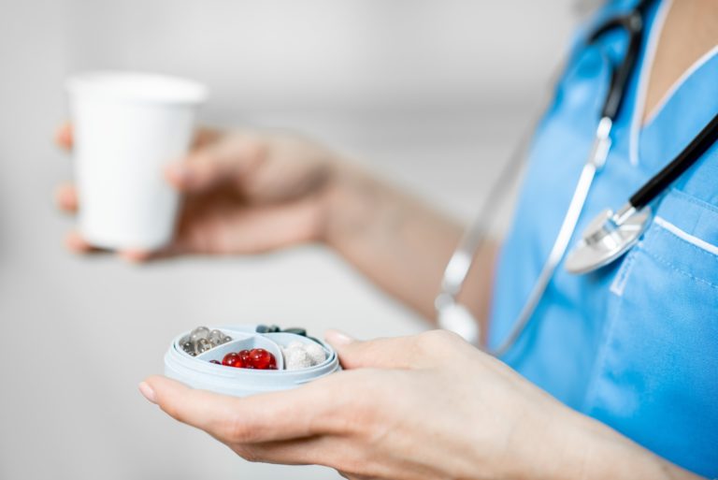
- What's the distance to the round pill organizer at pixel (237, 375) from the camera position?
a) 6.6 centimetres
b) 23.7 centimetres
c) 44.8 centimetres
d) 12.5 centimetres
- c
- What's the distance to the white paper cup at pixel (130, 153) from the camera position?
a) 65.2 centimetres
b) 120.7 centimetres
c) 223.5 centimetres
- a
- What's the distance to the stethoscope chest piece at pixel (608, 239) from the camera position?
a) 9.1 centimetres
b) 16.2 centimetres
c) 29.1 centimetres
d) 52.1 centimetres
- d
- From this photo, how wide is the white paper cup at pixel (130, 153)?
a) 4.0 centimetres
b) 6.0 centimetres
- b
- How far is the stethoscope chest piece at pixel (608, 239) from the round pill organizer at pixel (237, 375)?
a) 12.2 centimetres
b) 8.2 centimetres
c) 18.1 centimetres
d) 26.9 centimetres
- c
